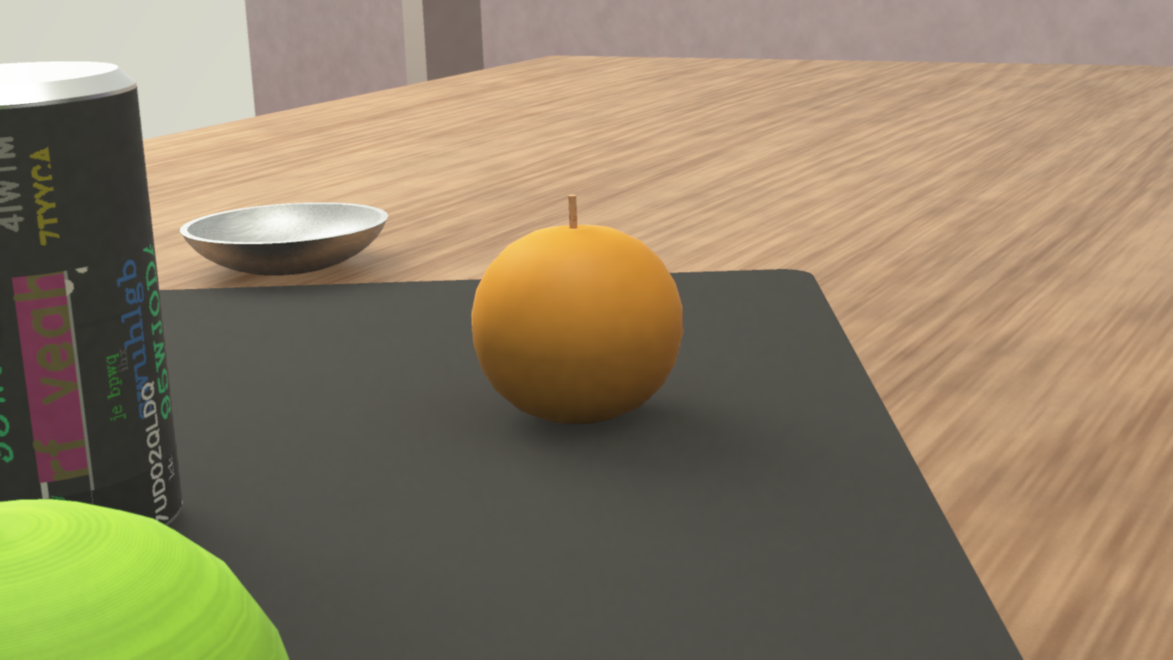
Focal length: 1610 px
Q: How far back from the lens is the bowl @ [285, 229]? Reply in plain English.
A: The distance between the lens and the bowl @ [285, 229] is 77.4 centimeters.
Q: How far back from the lens is point [964, 9]? Reply in plain English.
A: The distance between the lens and point [964, 9] is 379.6 centimeters.
Q: How far back from the lens is point [1057, 266]? Reply in plain English.
A: The distance between the lens and point [1057, 266] is 68.4 centimeters.
Q: How far back from the lens is point [152, 153]? Reply in plain English.
A: The distance between the lens and point [152, 153] is 109.8 centimeters.
